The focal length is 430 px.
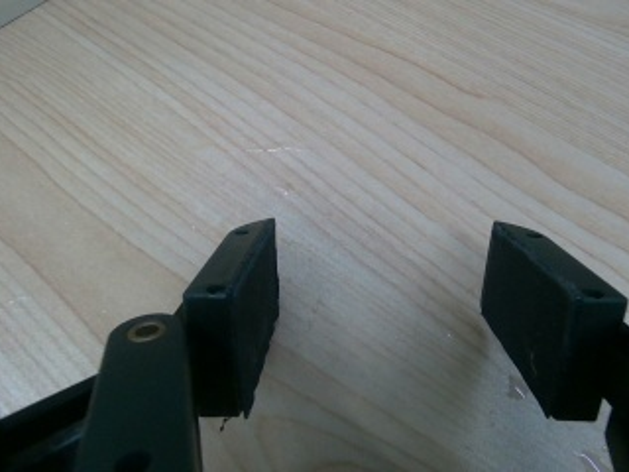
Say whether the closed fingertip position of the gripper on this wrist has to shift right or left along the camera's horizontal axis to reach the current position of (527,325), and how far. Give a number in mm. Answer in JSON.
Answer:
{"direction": "right", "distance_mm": 24}

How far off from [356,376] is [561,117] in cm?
12.0

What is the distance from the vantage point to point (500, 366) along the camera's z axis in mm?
103

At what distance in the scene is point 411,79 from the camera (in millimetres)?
156

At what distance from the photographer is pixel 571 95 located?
0.509ft

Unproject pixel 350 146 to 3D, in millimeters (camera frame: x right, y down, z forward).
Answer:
(12, -29, 138)

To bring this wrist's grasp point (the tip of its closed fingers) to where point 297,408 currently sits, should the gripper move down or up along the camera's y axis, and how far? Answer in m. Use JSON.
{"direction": "down", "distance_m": 0.033}

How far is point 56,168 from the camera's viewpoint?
0.130m

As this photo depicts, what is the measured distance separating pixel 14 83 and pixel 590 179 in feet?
0.636

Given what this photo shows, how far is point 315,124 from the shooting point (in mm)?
143

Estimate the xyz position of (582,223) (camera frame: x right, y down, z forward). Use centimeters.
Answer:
(8.2, -0.4, 12.6)

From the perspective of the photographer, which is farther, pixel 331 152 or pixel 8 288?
pixel 331 152

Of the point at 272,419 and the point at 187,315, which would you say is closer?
the point at 187,315

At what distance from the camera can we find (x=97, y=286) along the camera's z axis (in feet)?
0.366

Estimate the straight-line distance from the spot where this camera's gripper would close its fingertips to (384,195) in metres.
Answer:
0.026

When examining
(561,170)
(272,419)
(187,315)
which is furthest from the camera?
(561,170)

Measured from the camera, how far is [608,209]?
12.9 centimetres

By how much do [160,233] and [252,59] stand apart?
0.077 meters

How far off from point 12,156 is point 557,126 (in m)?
0.177

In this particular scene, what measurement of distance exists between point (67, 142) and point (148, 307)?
6.4cm

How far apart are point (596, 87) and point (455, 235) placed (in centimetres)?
9.6

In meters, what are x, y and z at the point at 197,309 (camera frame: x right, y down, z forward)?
(-0.018, 0.011, 0.067)

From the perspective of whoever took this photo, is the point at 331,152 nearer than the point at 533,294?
No

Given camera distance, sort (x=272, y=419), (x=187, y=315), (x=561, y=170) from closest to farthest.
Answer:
1. (x=187, y=315)
2. (x=272, y=419)
3. (x=561, y=170)

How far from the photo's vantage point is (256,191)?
128 millimetres

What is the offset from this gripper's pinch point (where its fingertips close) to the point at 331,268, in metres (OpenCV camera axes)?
(-0.011, 0.002, 0.004)

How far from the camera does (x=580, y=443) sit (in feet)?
0.310
